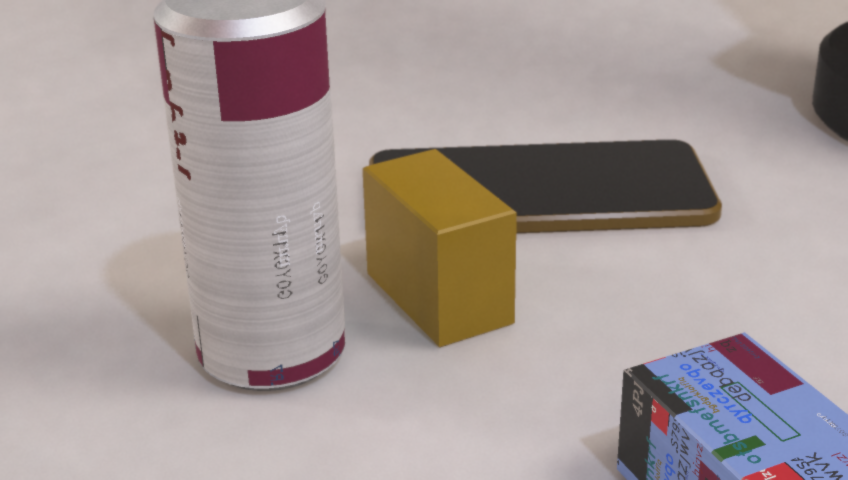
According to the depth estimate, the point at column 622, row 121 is 63.8cm from the camera.
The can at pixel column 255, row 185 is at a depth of 40.8cm.
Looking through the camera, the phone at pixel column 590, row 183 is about 56.4cm away.
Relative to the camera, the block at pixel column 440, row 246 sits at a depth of 45.1cm.
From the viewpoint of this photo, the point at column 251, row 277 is 42.4cm away.
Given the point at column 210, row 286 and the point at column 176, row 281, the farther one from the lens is the point at column 176, row 281.
